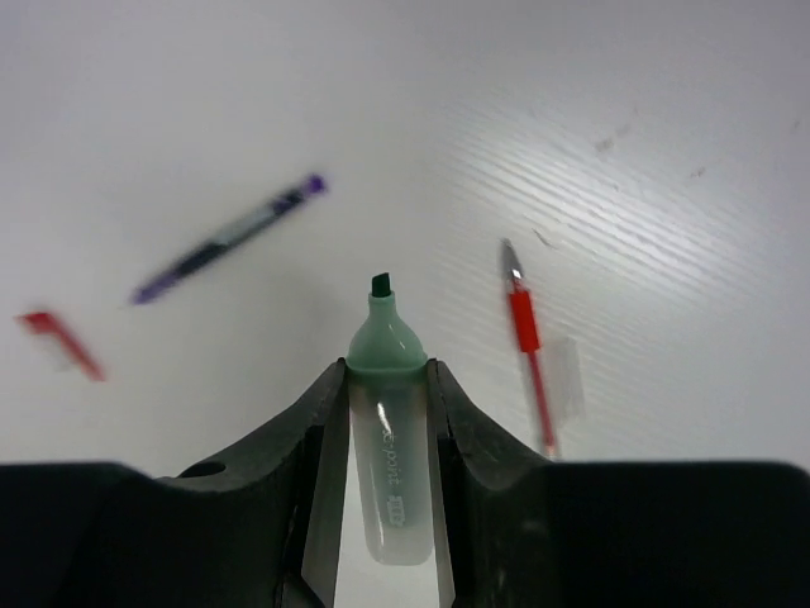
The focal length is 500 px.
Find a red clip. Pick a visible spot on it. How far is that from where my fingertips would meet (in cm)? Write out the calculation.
Where the fingertips would meet: at (389, 372), depth ≈ 14.9 cm
Red clip: at (43, 323), depth ≈ 26.2 cm
Forward = object depth − fingertip depth = 26.2 − 14.9 = 11.3 cm
Right of the fingertips ≈ -18.8 cm
Down from the fingertips ≈ -1.1 cm
Distance = √(forward² + right² + down²) = √(11.3² + (-18.8)² + (-1.1)²) = 22.0 cm
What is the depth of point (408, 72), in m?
0.229
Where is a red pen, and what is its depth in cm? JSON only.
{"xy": [522, 307], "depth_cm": 23.5}
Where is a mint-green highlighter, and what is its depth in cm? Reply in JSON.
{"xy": [386, 360], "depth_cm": 13.5}
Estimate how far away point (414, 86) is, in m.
0.230
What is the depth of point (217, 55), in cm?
23.5
